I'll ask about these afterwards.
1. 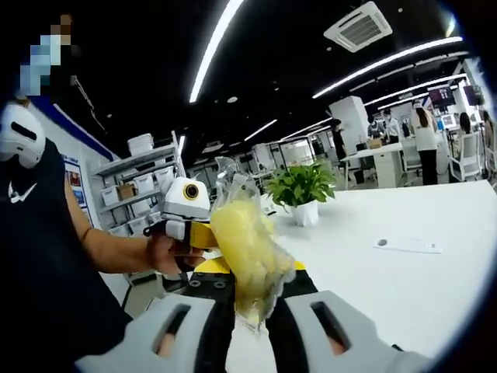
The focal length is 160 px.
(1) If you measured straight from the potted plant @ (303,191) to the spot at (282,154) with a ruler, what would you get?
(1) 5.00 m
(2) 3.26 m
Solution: (1)
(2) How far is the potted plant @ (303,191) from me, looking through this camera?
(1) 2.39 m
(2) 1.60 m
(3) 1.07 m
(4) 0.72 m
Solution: (4)
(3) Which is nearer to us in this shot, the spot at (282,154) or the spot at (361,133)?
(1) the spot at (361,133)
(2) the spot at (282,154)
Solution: (1)
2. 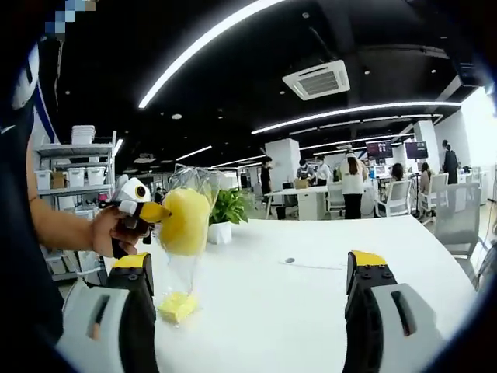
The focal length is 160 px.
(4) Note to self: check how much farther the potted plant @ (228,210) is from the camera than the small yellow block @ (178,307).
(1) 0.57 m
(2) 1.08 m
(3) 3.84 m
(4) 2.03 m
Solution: (1)
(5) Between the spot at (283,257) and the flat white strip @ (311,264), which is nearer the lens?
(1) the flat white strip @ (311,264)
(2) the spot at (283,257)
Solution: (1)
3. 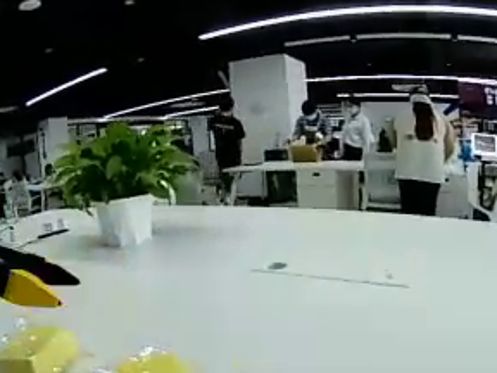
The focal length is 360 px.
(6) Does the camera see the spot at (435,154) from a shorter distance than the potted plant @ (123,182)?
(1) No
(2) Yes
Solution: (1)
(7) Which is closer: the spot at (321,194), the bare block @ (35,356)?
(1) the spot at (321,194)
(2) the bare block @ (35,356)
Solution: (2)
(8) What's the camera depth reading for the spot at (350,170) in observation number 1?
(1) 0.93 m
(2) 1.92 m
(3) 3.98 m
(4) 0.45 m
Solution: (3)
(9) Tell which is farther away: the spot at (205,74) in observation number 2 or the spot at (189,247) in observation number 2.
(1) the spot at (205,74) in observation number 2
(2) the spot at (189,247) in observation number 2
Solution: (1)
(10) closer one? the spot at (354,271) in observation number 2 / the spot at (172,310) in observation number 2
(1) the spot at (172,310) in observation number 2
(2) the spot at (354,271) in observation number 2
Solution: (2)
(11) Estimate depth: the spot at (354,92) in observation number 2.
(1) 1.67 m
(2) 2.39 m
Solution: (2)
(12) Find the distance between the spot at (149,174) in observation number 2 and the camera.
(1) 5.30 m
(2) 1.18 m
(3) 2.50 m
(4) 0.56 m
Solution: (1)
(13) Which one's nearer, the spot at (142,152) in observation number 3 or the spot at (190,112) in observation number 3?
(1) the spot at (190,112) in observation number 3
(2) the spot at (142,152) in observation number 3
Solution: (2)
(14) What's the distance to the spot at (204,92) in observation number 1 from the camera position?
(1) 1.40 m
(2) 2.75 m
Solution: (2)
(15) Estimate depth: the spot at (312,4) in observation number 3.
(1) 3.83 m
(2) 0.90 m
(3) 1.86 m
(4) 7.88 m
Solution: (1)
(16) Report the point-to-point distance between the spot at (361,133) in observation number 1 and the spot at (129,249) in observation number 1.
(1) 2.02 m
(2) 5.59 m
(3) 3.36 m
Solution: (2)
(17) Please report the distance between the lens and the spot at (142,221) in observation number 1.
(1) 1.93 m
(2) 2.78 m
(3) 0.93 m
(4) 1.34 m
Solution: (1)
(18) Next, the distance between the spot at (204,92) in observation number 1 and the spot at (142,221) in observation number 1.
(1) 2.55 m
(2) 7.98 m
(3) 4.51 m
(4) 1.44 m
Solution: (1)
